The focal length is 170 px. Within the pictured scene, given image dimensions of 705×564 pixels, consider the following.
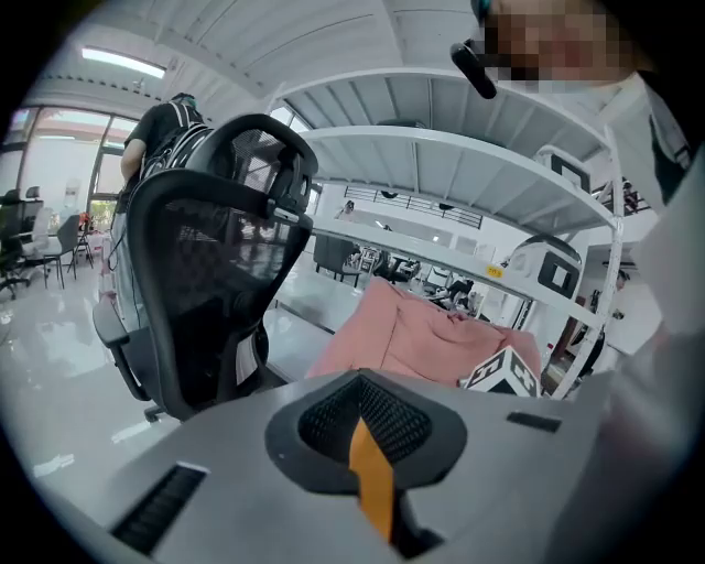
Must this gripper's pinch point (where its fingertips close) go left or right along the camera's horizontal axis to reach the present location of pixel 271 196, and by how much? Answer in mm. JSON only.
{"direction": "left", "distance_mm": 174}

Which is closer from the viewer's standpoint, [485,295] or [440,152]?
[440,152]

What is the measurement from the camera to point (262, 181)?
272mm

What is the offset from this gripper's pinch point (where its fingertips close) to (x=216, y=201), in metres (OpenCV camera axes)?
(-0.218, -0.179, 0.083)

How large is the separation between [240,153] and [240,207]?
0.104 meters

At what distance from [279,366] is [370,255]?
411.6 centimetres

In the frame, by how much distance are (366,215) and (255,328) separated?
5598mm

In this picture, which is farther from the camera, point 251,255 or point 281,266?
point 281,266

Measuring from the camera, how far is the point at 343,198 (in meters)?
5.207

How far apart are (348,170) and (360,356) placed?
3.645 feet

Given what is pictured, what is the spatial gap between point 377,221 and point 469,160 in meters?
5.111

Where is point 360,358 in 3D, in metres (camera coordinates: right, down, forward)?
(0.015, 0.203, 0.427)

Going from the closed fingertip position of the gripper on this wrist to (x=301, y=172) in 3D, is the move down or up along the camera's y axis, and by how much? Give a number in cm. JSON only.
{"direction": "up", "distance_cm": 28.3}

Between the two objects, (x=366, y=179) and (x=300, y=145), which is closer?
(x=300, y=145)

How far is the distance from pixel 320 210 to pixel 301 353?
218.94 inches

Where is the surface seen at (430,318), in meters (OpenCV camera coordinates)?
(0.235, 0.111, 0.492)

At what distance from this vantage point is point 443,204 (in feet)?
3.273

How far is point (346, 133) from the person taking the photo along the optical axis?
22.01 inches

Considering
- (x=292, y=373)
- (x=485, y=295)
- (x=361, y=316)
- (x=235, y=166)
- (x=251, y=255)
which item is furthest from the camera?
(x=485, y=295)

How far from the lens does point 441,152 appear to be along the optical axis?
52.5 centimetres

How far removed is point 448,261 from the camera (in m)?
0.484

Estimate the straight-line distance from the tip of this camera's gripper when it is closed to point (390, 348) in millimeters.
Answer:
436

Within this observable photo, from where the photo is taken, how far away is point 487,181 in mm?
569

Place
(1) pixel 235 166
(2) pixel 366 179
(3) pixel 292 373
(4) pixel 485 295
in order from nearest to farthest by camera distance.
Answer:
(1) pixel 235 166
(3) pixel 292 373
(2) pixel 366 179
(4) pixel 485 295

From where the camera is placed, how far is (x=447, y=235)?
4.630 meters

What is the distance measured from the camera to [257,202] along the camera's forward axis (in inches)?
10.33

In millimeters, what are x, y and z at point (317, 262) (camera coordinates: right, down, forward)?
(-365, -203, 1587)
